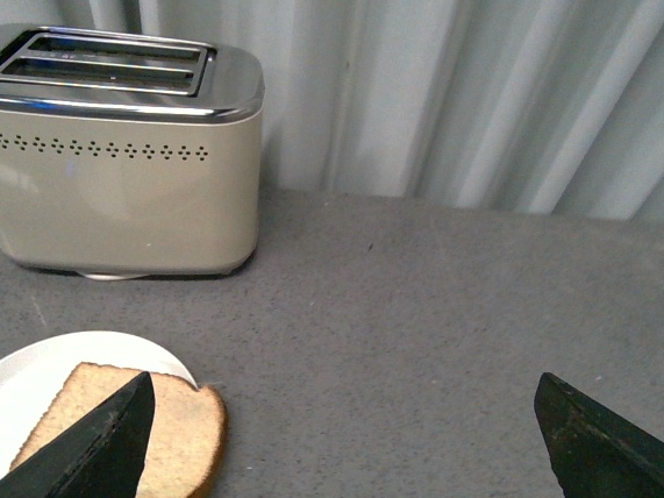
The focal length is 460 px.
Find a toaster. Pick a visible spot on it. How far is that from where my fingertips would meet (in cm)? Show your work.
Where the fingertips would meet: at (334, 385), depth: about 10.0 cm
Toaster: at (107, 148), depth: about 35.0 cm
Forward = object depth - fingertip depth = 35.0 - 10.0 = 25.0 cm
Right of the fingertips: about -15.3 cm
Down from the fingertips: about -12.4 cm
Total distance = sqrt(forward^2 + right^2 + down^2) = sqrt(25.0^2 + (-15.3)^2 + (-12.4)^2) = 31.8 cm
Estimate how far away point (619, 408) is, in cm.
40.8
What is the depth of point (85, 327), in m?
0.411
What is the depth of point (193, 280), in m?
0.466
